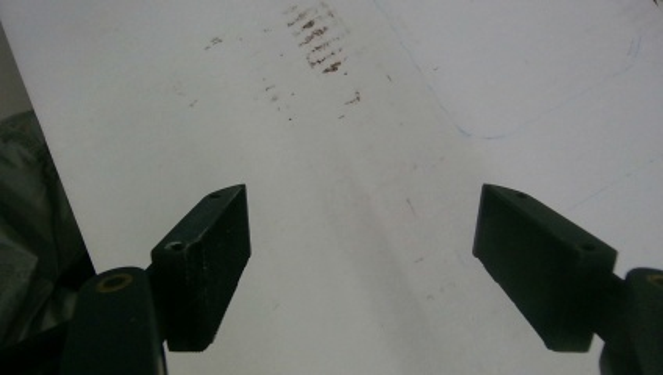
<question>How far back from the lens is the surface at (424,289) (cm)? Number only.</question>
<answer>24.6</answer>
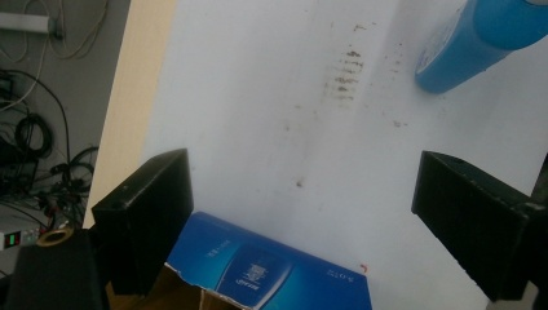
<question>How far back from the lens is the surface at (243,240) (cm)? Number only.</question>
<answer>35.1</answer>
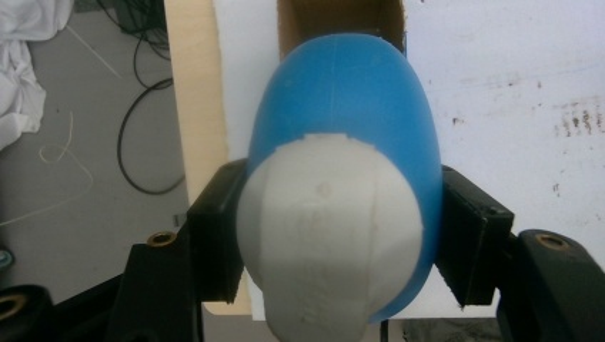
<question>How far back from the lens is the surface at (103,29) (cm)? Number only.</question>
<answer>123.0</answer>
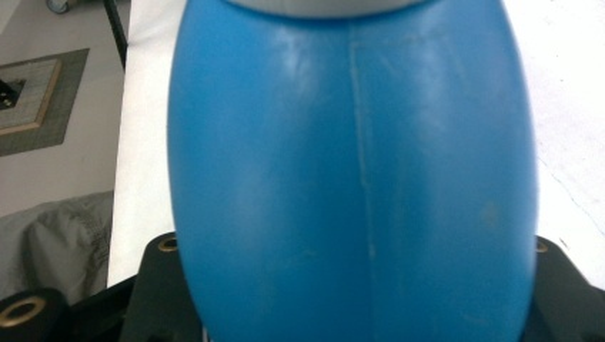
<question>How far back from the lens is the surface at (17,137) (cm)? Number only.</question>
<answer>119.6</answer>
